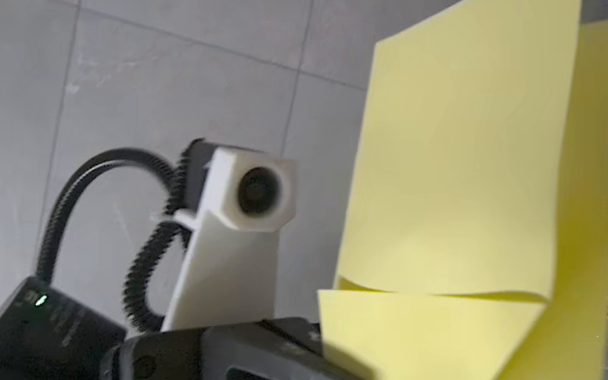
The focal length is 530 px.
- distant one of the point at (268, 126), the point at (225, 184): The point at (268, 126)
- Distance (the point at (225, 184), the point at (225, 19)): 494 millimeters
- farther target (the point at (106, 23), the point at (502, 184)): The point at (106, 23)
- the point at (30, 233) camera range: 688 millimeters
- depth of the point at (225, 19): 684 millimeters
